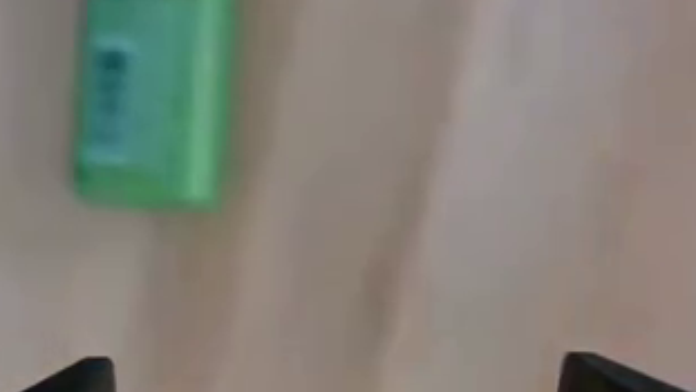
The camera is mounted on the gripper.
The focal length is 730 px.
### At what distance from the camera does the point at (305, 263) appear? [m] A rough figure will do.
Around 0.19 m.

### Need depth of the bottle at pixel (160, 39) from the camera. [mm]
Somewhere near 170 mm.

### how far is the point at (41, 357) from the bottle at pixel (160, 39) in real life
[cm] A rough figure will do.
I get 9 cm.

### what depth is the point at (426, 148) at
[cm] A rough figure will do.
19 cm or so.

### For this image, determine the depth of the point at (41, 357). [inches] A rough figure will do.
It's about 7 in away.

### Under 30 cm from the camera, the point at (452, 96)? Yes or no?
Yes

